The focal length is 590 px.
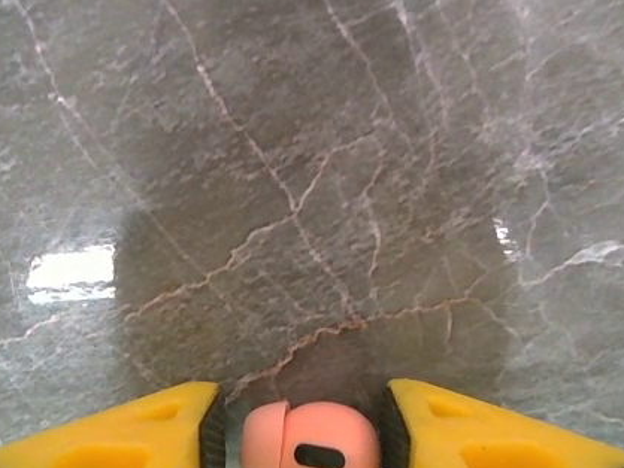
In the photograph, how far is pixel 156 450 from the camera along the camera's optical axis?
7.0 centimetres

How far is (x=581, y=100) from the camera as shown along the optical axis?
77mm

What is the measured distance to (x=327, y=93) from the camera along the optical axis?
0.251ft

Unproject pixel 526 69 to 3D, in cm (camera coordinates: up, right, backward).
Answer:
(2.2, 2.8, -7.5)

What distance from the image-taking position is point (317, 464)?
0.086 metres

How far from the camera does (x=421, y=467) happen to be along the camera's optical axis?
0.069 m

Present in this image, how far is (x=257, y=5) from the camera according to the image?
7.2cm

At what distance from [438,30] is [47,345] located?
7.4 cm

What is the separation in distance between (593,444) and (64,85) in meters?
0.080

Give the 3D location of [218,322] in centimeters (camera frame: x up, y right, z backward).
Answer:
(-1.3, -1.4, -9.0)

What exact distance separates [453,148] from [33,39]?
58 millimetres

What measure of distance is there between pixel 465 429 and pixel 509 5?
0.054 meters

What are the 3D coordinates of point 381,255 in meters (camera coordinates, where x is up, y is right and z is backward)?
(-0.003, 0.010, -0.085)

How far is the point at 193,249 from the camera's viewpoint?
8.5cm

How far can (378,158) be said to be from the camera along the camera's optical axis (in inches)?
3.14

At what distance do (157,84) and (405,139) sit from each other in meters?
0.034

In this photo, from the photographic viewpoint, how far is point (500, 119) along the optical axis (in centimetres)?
7.8

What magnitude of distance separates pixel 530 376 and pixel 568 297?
0.047ft
